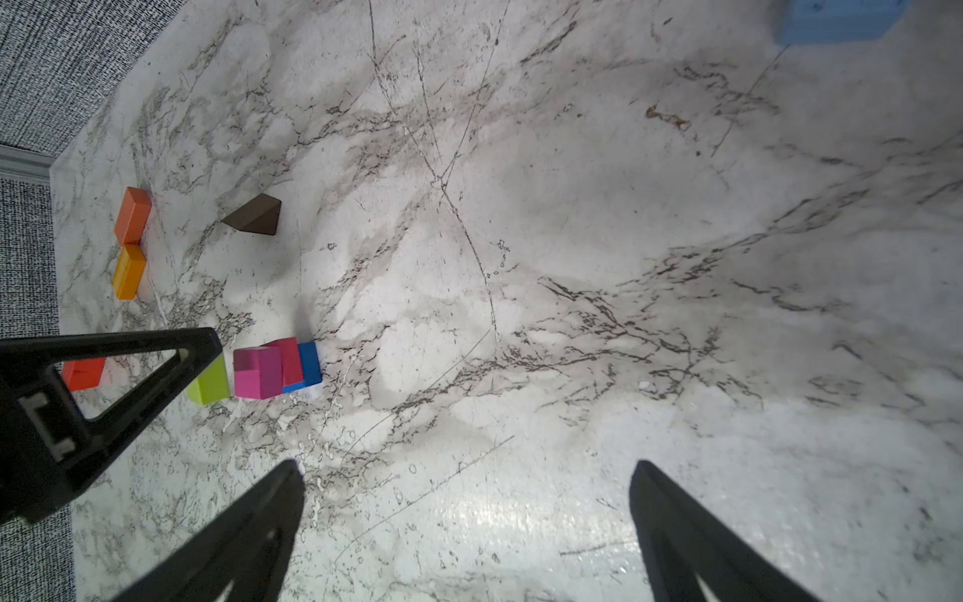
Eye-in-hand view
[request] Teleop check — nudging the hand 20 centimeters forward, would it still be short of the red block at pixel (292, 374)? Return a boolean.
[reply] False
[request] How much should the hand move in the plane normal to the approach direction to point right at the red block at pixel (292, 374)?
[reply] Left by 11.9 centimeters; down by 6.6 centimeters
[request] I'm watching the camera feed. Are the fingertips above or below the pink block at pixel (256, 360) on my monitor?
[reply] Below
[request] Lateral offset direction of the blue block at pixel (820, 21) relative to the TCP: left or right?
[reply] Right
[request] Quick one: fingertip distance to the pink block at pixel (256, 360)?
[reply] 17.9 centimeters
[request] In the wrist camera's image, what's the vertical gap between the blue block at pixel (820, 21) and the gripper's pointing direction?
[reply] Up by 11.2 centimeters
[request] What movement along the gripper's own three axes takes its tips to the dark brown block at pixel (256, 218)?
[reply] Left by 16.2 centimeters; up by 1.6 centimeters; forward by 19.8 centimeters
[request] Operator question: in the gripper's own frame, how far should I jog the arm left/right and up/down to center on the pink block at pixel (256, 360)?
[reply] Left by 13.2 centimeters; down by 4.6 centimeters
